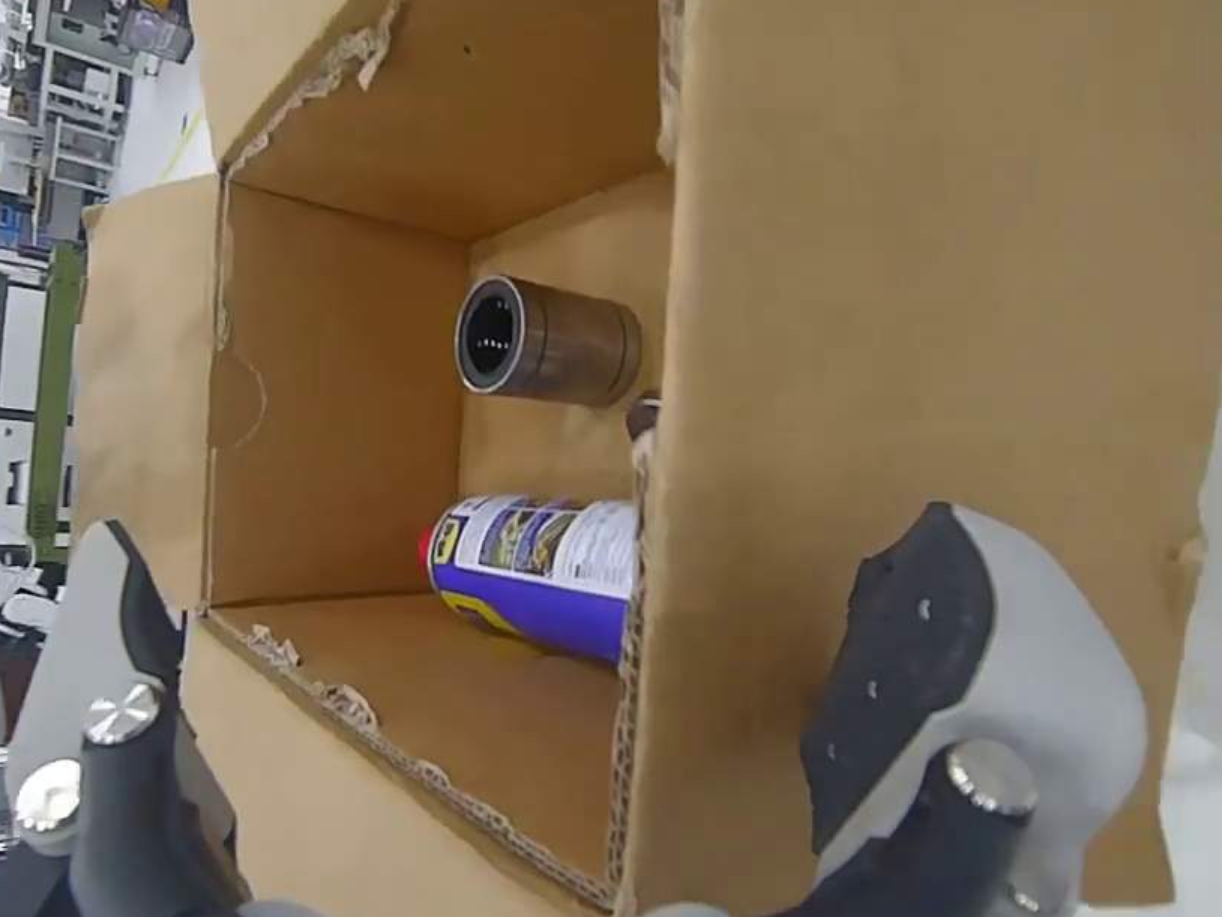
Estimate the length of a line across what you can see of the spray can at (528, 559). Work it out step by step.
Real size: about 6.1 cm
Edges: (524, 638), (532, 497)
Size in pixels = sqrt((532 - 524)^2 + (638 - 497)^2) = 141 px
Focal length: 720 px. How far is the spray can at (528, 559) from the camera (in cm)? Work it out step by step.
Depth = focal length * real size / size in pixels = 720 * 6.1 / 141 = 31.1 cm
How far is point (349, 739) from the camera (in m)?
0.226
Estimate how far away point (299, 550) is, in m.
0.396
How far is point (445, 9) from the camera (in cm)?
21.5
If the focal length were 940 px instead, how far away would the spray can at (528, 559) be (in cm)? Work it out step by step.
Depth = focal length * real size / size in pixels = 940 * 6.1 / 141 = 40.7 cm
